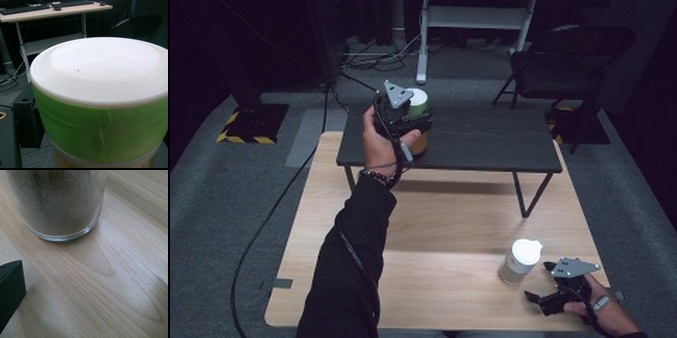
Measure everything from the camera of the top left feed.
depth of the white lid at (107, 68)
Approximately 7 cm.
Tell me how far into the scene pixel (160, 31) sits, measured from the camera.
Its depth is about 116 cm.
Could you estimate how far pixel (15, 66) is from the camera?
Close to 171 cm.
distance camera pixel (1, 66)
Looks like 166 cm.
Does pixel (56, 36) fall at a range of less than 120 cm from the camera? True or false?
false
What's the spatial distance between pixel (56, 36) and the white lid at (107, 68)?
Estimated: 172 cm.
